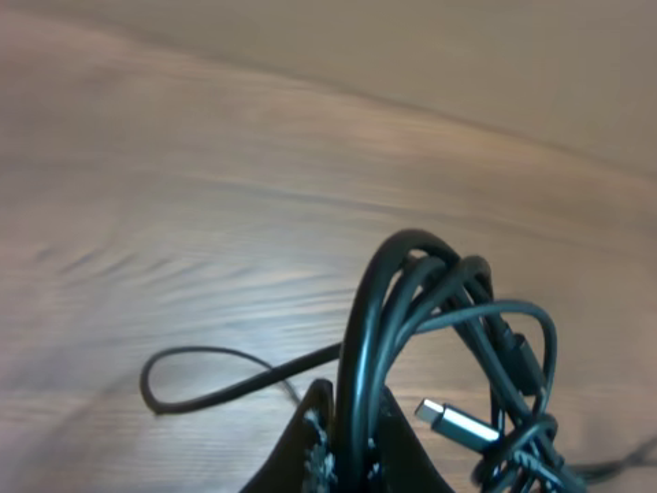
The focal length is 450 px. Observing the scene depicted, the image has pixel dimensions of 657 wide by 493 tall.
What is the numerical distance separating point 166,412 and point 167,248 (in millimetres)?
148

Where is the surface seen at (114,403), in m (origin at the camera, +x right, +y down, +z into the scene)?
(-0.175, 0.129, 0.375)

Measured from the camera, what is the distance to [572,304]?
0.594m

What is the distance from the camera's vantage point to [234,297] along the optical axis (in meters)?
0.440

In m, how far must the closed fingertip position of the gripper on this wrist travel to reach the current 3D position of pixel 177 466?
0.341

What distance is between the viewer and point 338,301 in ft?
1.560

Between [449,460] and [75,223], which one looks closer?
[75,223]

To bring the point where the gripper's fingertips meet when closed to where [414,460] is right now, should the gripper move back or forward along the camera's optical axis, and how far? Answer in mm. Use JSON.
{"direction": "back", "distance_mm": 34}

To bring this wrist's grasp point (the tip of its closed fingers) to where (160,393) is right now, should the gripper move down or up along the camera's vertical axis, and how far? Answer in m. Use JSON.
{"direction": "down", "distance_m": 0.092}

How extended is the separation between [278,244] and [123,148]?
0.588 feet

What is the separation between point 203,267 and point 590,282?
1.759ft

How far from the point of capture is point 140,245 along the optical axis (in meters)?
0.426

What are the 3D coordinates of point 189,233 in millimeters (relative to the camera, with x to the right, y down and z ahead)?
(-135, -13, 447)

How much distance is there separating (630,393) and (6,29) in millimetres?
845

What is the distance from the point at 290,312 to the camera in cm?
45.3

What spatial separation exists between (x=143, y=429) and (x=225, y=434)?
67 millimetres

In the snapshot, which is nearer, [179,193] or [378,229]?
[179,193]

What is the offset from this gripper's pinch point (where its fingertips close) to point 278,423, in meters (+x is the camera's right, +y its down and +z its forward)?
(-0.051, 0.129, 0.317)

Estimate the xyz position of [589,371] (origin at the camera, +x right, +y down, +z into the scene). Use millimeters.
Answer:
(345, 166, 563)

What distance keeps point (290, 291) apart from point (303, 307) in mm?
21

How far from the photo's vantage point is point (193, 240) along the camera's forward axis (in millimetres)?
446

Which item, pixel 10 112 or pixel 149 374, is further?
pixel 10 112

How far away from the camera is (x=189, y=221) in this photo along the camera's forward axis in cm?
45.1

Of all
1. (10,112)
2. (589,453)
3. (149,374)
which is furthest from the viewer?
(589,453)

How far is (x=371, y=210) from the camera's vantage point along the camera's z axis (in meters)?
0.533

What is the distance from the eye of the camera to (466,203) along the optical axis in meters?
0.590

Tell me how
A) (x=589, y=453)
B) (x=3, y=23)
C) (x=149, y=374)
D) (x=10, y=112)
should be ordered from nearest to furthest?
(x=149, y=374) < (x=10, y=112) < (x=3, y=23) < (x=589, y=453)
